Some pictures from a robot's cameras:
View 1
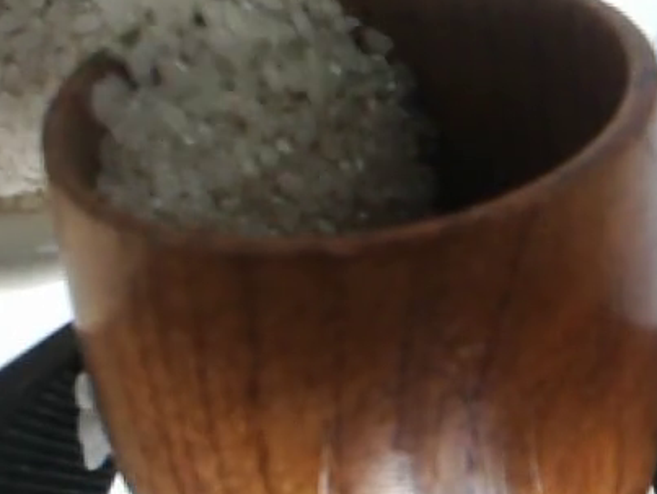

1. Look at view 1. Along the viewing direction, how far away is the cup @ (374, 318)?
2.7 inches
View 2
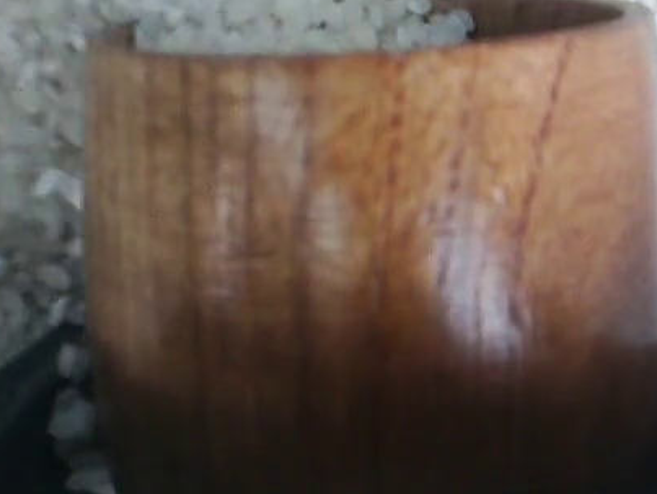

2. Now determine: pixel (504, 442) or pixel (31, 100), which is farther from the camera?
pixel (31, 100)
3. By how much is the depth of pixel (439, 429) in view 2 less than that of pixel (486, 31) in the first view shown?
1.5 inches
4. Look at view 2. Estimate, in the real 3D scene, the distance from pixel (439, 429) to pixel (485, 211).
0.8 inches
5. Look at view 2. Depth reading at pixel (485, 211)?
2.7 inches
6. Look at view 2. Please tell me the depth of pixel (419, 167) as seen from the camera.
2.6 inches
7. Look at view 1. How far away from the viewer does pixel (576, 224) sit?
2.8 inches
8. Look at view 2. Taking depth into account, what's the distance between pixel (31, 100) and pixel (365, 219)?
2.7 inches
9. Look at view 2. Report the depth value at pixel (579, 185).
2.8 inches
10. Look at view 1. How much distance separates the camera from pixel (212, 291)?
2.7 inches
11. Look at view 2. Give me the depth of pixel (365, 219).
2.6 inches
